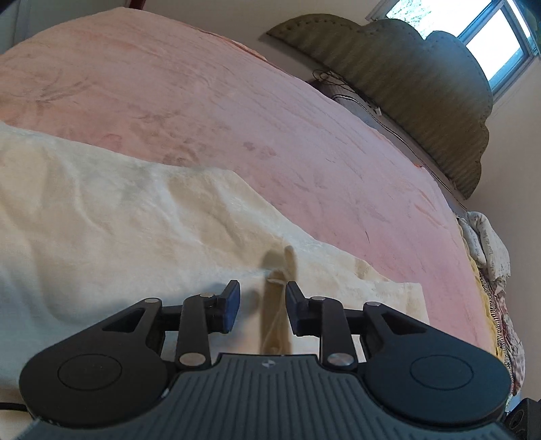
Of the spot at pixel (344, 215) and the spot at pixel (142, 266), the one sitting further away is the spot at pixel (344, 215).
The scene depth at the spot at pixel (311, 119) is 48.9 cm.
Comparing the spot at pixel (215, 94) and the spot at pixel (228, 78), the more distant object is the spot at pixel (228, 78).
Looking through the camera, the spot at pixel (259, 42) is about 114.5 cm away.
The camera is separated from the spot at pixel (110, 400) by 4.0 cm.
Measured point to point, the spot at pixel (228, 78) and the spot at pixel (344, 215) are 30.7 cm apart.
